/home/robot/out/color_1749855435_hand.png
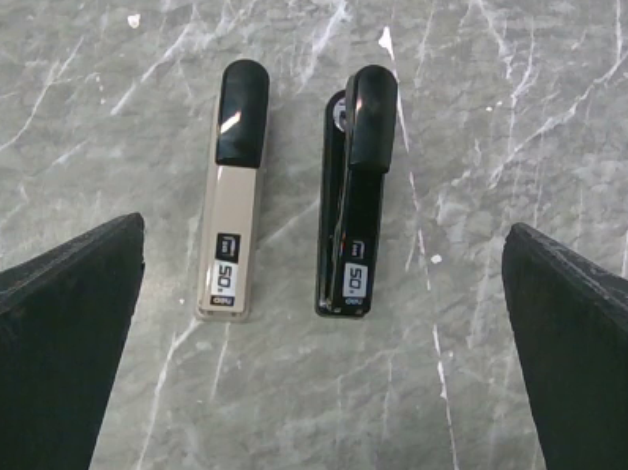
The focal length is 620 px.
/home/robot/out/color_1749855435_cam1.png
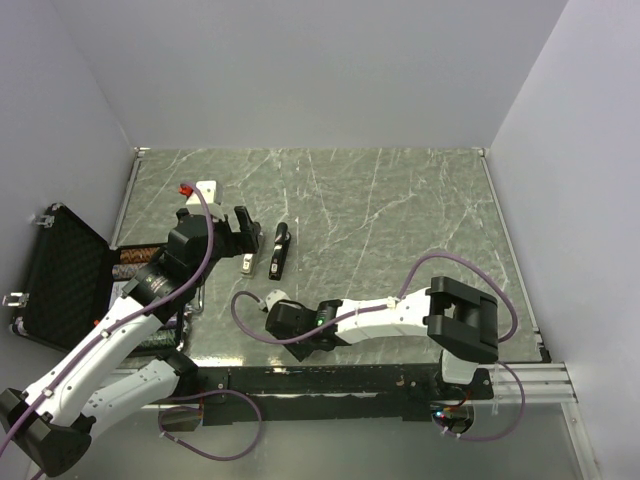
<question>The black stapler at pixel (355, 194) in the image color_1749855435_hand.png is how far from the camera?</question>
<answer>36.0 cm</answer>
